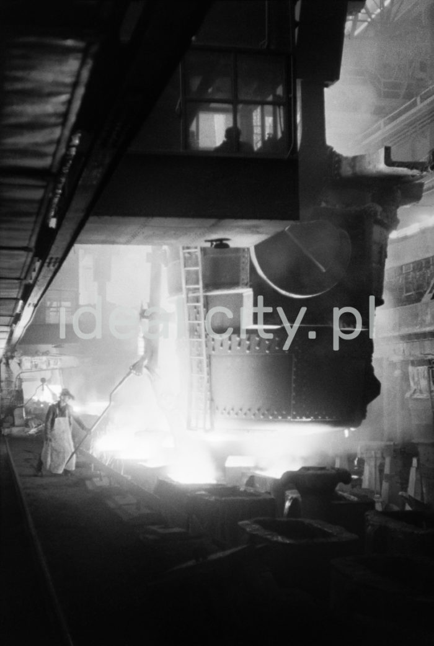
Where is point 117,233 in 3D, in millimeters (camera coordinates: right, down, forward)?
(-1056, -947, 6664)

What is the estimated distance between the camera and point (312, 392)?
27.7ft

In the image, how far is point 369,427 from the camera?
18.4 metres

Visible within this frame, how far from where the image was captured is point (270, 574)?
5660 millimetres

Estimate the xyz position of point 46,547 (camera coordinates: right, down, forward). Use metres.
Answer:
(-2.03, 2.66, 7.46)

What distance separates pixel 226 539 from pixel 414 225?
15.5 meters

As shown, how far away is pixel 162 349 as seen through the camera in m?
13.4

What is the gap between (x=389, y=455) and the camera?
43.2 feet

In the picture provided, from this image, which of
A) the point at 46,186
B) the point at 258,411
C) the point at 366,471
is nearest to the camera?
the point at 46,186

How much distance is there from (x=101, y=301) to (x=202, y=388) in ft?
92.7

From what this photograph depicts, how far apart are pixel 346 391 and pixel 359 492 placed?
150 cm

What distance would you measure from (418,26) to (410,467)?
49.9 feet

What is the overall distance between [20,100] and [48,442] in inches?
497

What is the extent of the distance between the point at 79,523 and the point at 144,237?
4324mm

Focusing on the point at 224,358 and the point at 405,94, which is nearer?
the point at 224,358

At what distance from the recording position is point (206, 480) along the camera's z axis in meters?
10.5

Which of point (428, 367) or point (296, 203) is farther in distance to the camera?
point (428, 367)

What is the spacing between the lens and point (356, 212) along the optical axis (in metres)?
8.66

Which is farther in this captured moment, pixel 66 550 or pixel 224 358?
pixel 224 358

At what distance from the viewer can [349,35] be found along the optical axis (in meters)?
20.4

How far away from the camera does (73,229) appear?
14.9 ft

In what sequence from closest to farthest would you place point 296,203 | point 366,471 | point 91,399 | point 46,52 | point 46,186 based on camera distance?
point 46,52
point 46,186
point 296,203
point 366,471
point 91,399

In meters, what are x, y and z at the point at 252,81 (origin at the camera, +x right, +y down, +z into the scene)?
(0.42, -2.86, 7.45)
